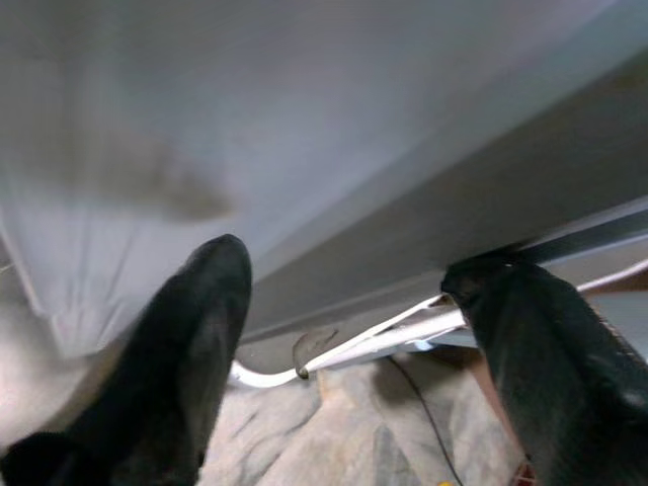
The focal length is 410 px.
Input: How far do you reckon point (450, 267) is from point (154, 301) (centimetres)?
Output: 7 centimetres
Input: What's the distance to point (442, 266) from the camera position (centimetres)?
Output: 10 centimetres
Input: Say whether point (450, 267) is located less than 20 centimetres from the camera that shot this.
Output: yes
